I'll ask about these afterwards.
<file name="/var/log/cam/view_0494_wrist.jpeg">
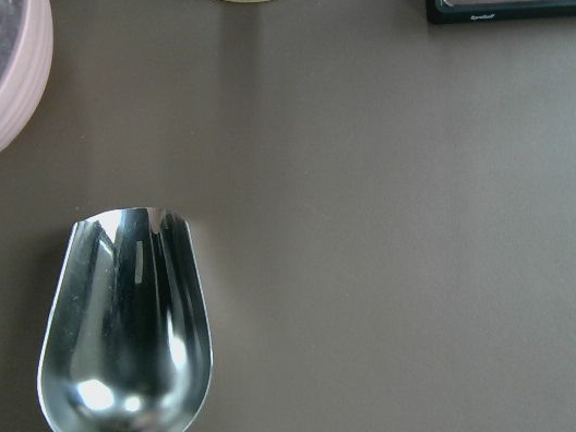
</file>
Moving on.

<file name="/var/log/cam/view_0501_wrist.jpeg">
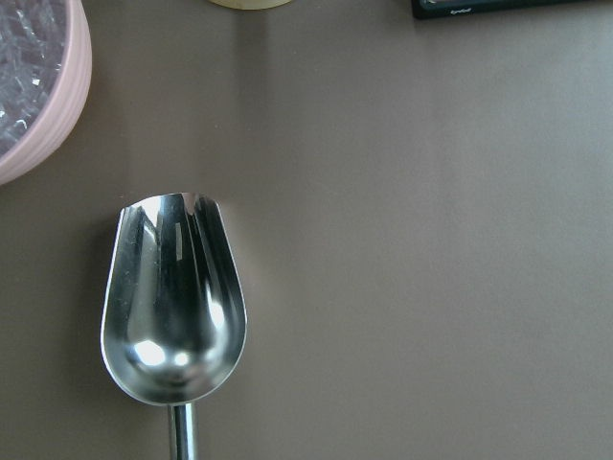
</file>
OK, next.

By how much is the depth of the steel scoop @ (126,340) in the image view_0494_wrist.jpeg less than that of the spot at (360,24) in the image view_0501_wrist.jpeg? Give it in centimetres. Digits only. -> 4.5
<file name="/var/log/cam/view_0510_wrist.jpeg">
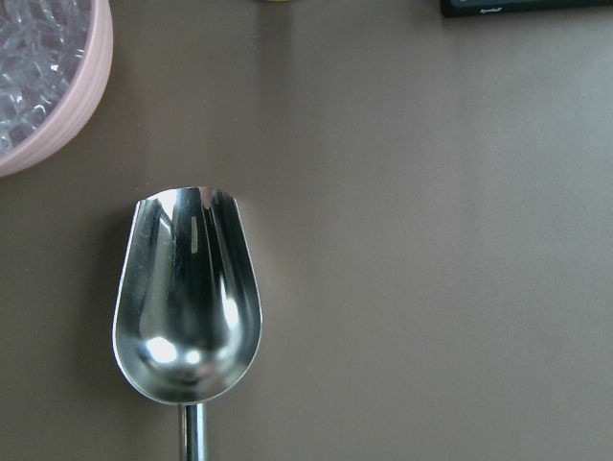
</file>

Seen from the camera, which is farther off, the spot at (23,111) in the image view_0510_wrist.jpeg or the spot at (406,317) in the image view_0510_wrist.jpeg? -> spot at (406,317) in the image view_0510_wrist.jpeg
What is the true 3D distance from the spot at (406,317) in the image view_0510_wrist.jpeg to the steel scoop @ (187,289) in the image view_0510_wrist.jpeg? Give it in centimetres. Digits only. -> 15.9
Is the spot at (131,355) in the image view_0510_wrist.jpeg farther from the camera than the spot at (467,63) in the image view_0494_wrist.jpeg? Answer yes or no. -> no
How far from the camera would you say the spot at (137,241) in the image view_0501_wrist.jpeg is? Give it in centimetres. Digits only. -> 30.8
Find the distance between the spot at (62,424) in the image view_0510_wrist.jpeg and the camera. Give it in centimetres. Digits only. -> 31.9
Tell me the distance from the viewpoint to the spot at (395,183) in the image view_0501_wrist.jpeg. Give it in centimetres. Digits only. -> 33.7
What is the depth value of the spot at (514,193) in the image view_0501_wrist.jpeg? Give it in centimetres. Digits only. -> 33.9
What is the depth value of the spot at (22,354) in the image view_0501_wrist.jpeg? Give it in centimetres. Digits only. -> 32.6
